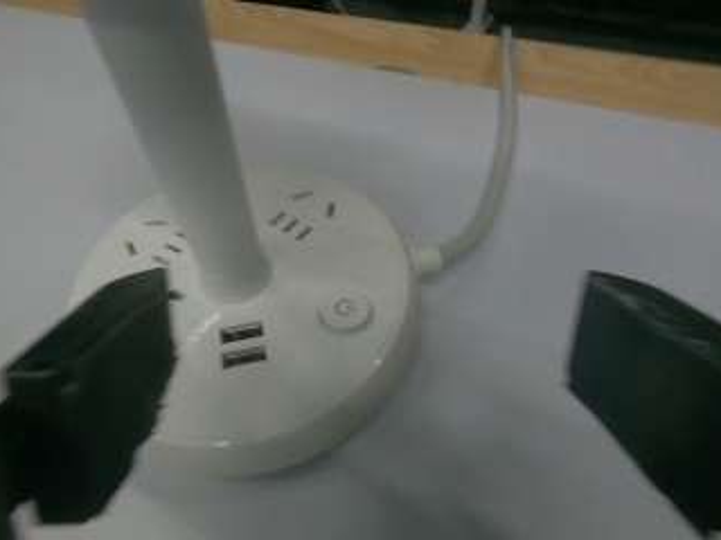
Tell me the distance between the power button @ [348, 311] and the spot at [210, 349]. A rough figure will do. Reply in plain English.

Straight line: 4 cm.

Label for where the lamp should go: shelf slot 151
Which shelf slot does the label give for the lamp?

The label gives shelf slot 151 for the lamp.

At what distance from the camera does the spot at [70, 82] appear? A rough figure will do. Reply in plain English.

Depth: 30 cm.

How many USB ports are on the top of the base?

Two USB ports.

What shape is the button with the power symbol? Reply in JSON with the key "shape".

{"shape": "round"}

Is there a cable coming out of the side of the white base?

Yes, a pale cable comes out of the side of the white base.

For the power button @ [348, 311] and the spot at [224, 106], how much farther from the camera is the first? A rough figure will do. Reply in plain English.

My estimate is 4 cm.

